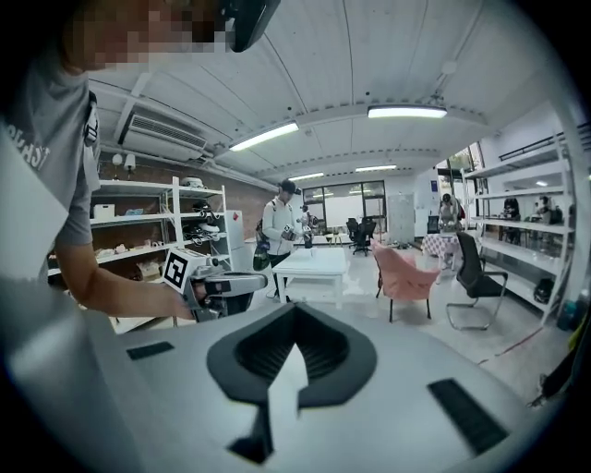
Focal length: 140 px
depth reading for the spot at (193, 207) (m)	2.07
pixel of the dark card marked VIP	not in frame
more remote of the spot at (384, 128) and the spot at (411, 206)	spot at (411, 206)
